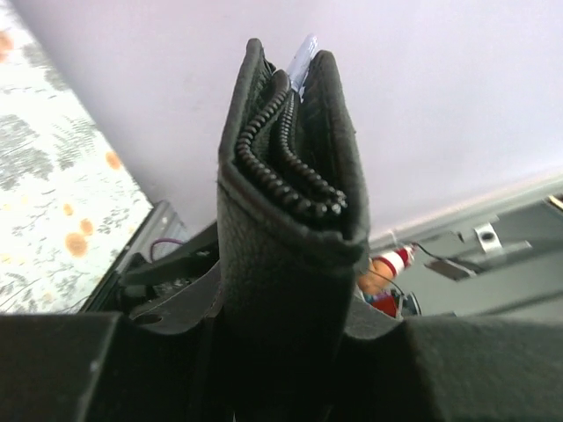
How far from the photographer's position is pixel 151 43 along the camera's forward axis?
0.618m

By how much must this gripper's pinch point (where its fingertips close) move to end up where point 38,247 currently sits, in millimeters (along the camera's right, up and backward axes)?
(-306, -25, -294)

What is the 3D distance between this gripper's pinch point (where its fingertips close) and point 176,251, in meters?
0.168

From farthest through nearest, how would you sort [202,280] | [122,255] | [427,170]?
1. [427,170]
2. [122,255]
3. [202,280]

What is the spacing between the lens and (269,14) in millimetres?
592

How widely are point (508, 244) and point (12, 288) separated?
2.847 feet

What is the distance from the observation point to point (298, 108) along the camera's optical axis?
0.087 meters

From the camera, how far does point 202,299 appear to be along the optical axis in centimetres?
8.8

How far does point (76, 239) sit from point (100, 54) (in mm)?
352

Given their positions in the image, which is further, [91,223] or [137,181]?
[137,181]

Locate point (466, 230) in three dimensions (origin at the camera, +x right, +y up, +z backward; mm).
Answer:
(430, -37, -767)

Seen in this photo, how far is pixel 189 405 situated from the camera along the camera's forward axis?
0.205 feet

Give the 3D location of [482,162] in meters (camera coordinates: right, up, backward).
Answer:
(0.442, 0.111, -0.726)

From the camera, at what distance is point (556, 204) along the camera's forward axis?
3328 mm

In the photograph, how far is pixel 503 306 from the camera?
9.173 feet

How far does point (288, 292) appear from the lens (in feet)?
0.201

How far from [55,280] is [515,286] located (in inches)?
134.25

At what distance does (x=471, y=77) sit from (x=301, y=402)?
2.386 ft

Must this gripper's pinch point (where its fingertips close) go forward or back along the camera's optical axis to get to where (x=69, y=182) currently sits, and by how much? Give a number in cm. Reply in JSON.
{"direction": "forward", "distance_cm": 38.8}

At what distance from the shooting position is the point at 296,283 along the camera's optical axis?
0.196ft

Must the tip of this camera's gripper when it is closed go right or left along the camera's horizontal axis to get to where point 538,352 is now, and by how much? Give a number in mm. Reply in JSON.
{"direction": "right", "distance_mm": 26}

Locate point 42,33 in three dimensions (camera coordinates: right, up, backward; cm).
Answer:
(-41.3, 32.1, -60.7)

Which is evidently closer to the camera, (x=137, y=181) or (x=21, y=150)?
(x=21, y=150)

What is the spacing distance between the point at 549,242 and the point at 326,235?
818 millimetres

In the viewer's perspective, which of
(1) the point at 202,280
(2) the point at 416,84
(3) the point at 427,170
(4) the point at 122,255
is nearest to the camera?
(1) the point at 202,280

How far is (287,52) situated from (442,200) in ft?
1.536
